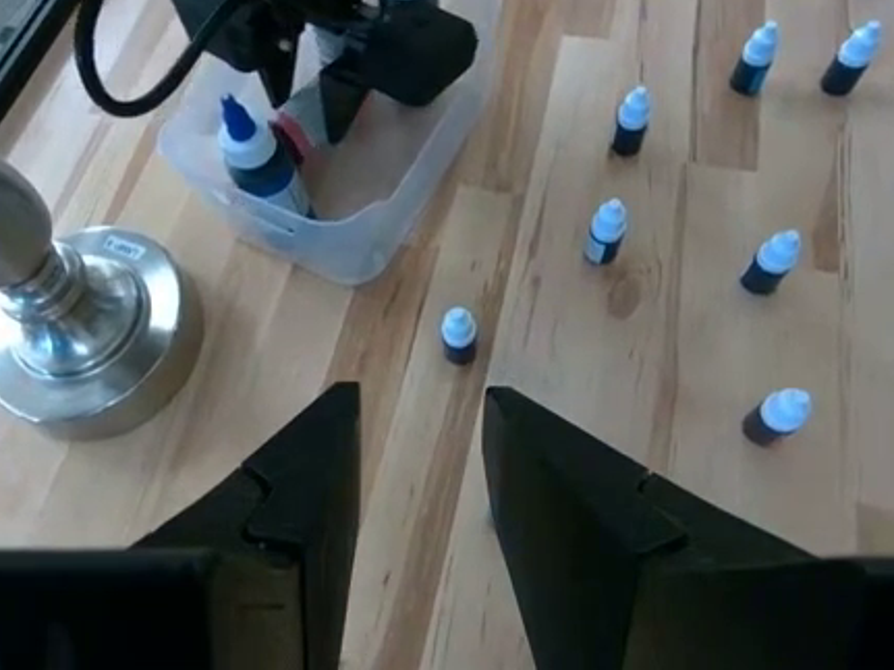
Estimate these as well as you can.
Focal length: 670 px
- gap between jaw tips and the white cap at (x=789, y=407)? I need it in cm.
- The distance from the fingertips to the white cap at (x=789, y=407) is 27.4 centimeters.
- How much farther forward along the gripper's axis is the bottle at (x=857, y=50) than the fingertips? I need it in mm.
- Looking down the gripper's axis, the fingertips are behind the bottle at (x=857, y=50) by 340 millimeters.
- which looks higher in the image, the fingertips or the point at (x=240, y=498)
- The fingertips are higher in the image.
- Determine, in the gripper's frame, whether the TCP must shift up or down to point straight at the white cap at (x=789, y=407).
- To aim directly at the white cap at (x=789, y=407), the end effector must shift, in its own frame, down.
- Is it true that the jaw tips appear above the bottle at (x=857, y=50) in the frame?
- No.
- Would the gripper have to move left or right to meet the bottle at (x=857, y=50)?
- The side of the gripper that the bottle at (x=857, y=50) is on is the right.
